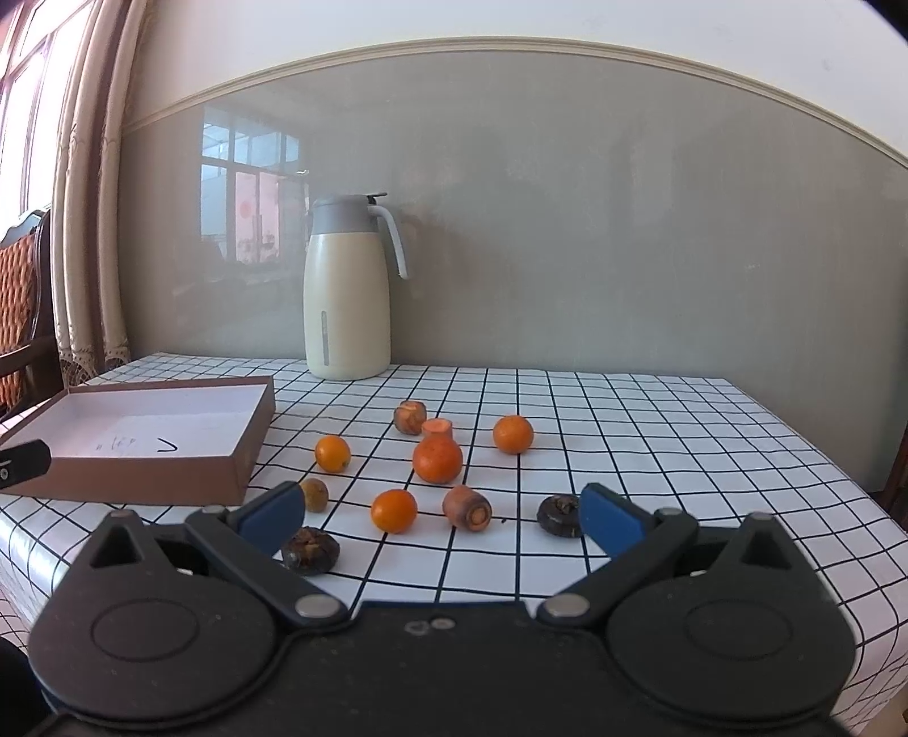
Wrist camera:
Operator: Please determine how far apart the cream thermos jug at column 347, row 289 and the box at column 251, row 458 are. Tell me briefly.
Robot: About 0.298 m apart.
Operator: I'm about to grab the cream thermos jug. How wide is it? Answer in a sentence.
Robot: I'd put it at 0.129 m.
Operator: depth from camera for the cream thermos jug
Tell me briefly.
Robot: Roughly 0.575 m.
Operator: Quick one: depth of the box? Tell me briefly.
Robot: Around 0.361 m.
